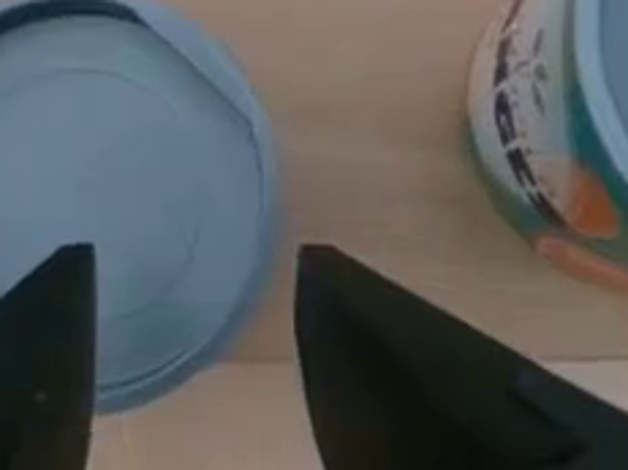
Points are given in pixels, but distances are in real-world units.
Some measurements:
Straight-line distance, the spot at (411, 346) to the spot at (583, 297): 9.0 centimeters.
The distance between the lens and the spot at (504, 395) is 7.2 centimeters.
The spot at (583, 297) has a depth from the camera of 16.2 centimeters.
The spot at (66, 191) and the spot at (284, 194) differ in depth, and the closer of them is the spot at (66, 191).
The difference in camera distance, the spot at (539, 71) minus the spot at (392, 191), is -3.8 centimeters.
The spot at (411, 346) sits 7.9 centimeters from the camera.
